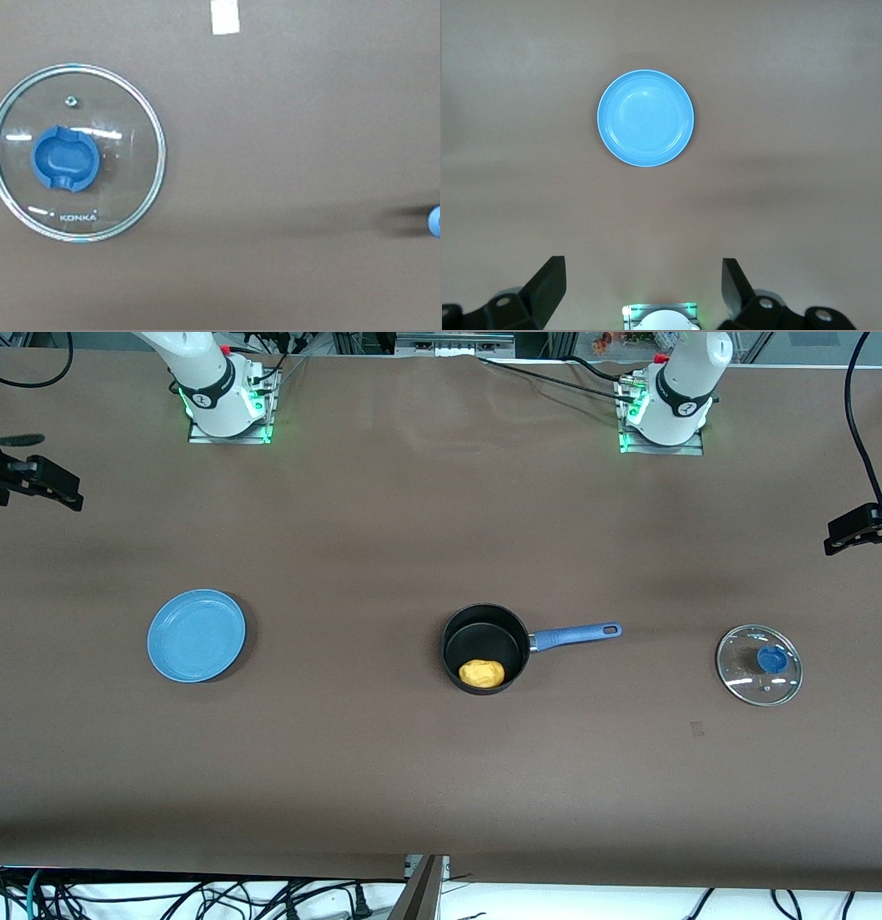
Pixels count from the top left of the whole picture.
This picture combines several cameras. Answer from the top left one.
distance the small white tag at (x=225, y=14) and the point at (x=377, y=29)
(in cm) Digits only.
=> 14.0
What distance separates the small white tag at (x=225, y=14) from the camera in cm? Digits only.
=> 55.5
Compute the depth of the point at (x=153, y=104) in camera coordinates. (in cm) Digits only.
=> 56.1
